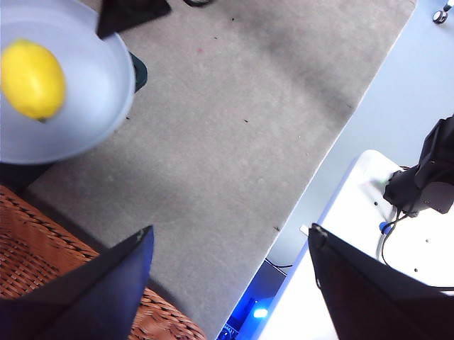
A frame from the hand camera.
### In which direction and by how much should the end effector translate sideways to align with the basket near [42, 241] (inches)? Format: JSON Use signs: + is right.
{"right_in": -7.4}

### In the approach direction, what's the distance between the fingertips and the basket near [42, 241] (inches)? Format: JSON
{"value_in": 6.4}

